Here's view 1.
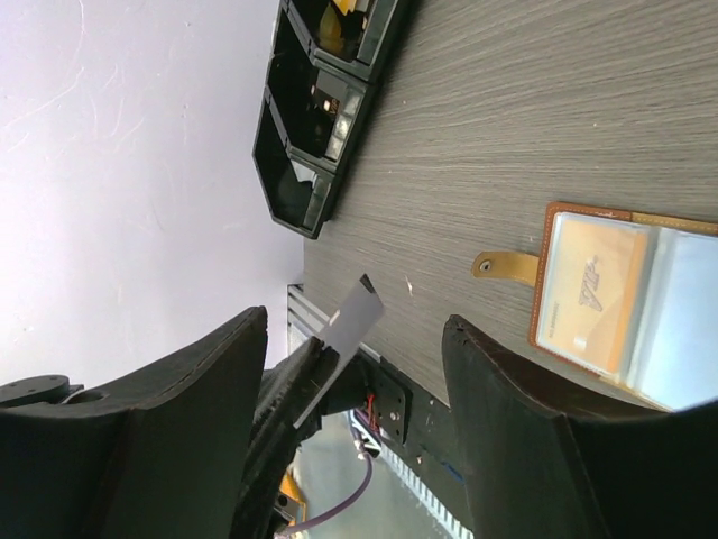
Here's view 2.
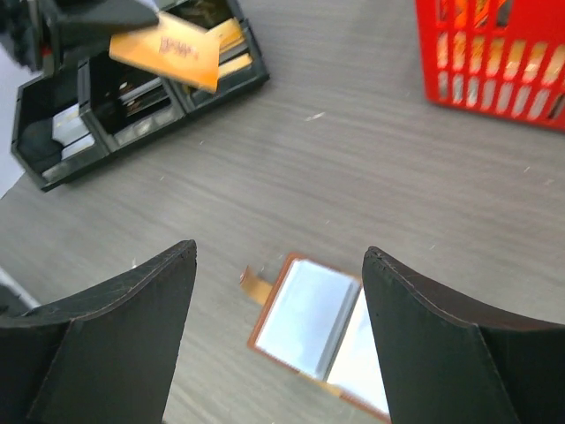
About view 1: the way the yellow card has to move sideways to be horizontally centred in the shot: left.
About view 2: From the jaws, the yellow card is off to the left as seen in the photo.
